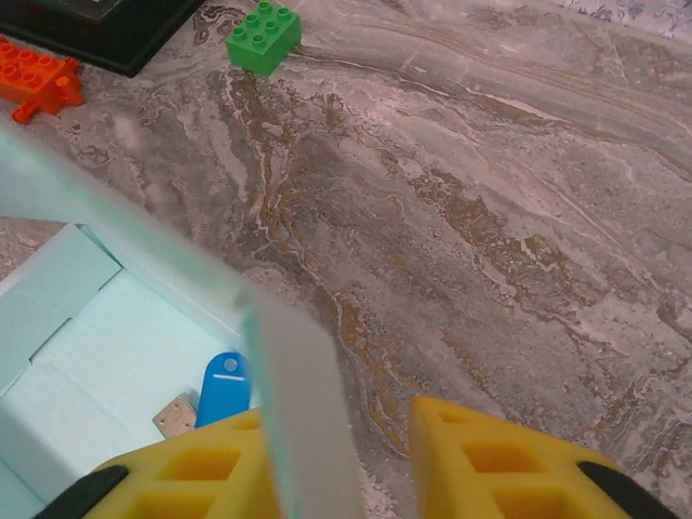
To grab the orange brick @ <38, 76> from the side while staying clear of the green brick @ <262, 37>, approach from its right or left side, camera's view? Left
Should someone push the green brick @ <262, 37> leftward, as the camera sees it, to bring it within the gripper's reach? No
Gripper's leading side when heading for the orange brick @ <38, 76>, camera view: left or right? Left
